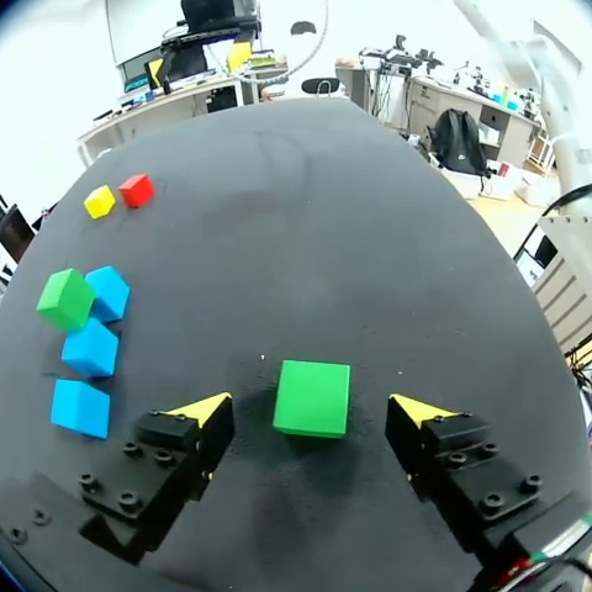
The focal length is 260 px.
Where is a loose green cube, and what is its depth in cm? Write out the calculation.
Pixel: (312, 397)
Opposite edges: (276, 396), (349, 402)
Span in the image = √((349 - 276)² + (402 - 396)²) = 73 px
True span ≈ 3.0 cm
Depth = focal length × true span / span in the image = 260 × 3.0 / 73 = 10.7 cm
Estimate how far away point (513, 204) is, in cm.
156.3
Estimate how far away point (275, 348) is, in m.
0.15
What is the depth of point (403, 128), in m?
1.69
